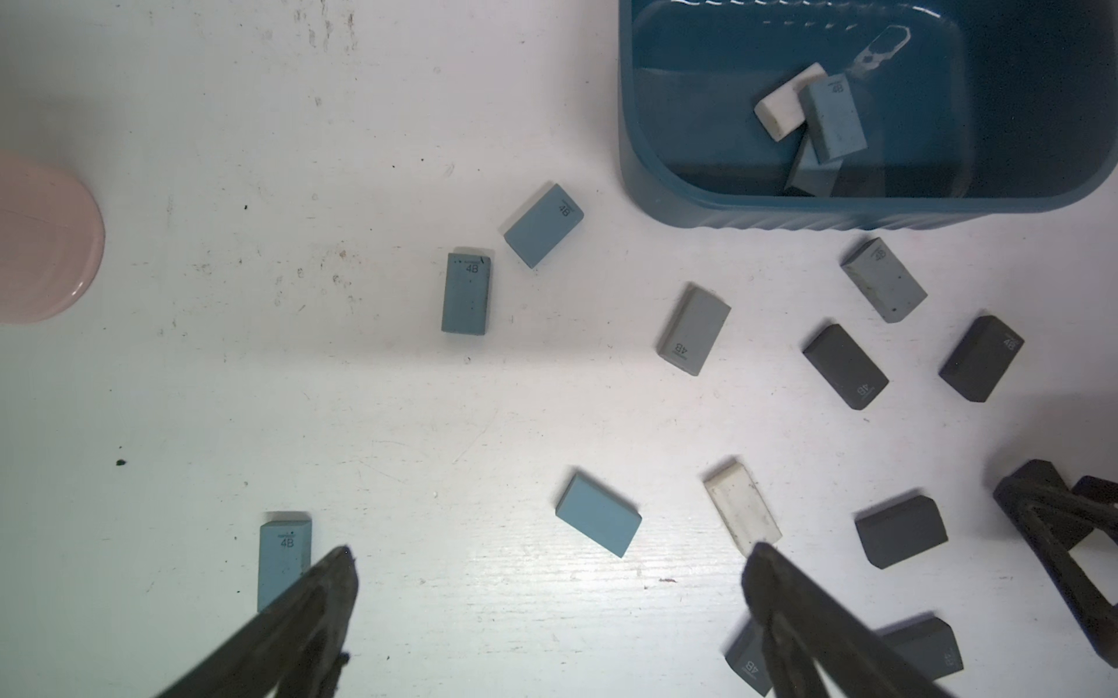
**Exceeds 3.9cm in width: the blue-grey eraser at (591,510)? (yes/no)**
no

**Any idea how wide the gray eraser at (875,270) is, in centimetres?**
roughly 3cm

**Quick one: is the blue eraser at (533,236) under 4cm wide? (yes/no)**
yes

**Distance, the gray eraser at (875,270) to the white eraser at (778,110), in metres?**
0.11m or so.

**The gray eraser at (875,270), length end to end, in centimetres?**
around 5cm

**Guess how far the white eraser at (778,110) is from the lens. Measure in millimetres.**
Roughly 236mm.

